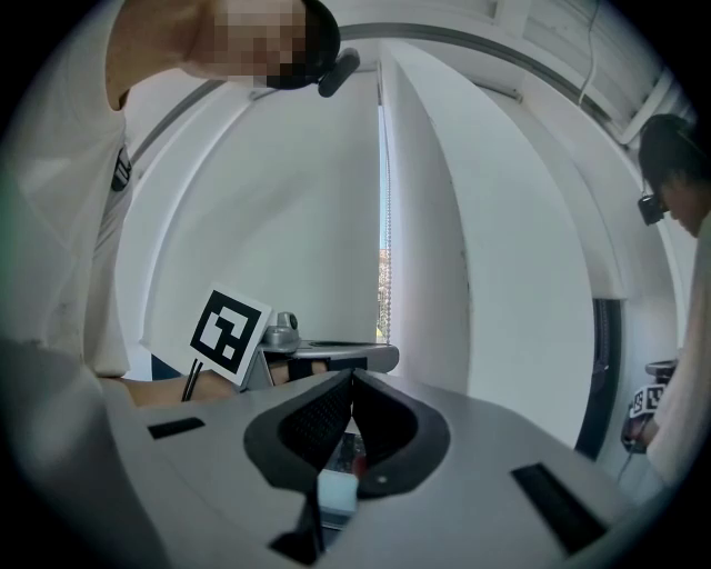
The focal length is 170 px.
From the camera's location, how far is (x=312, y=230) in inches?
11.68

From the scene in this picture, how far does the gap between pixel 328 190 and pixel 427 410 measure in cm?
37.0

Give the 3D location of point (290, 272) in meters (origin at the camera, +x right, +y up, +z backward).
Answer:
(-0.115, 0.023, -0.280)

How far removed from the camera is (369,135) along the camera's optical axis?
362 millimetres

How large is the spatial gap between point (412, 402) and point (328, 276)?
0.234 meters

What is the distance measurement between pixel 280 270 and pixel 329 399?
252 millimetres

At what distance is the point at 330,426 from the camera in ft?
0.255

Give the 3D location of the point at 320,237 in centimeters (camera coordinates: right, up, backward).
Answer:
(-6.5, 8.8, -29.3)

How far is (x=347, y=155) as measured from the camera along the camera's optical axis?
342mm

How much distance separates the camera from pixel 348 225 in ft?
0.974

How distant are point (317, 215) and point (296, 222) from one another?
0.043 meters

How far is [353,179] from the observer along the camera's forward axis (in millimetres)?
322

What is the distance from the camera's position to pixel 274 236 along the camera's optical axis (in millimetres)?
297

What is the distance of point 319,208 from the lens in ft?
1.007

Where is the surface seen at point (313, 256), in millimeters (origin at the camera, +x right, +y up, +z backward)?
(-75, 52, -285)

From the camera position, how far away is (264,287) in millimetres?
275
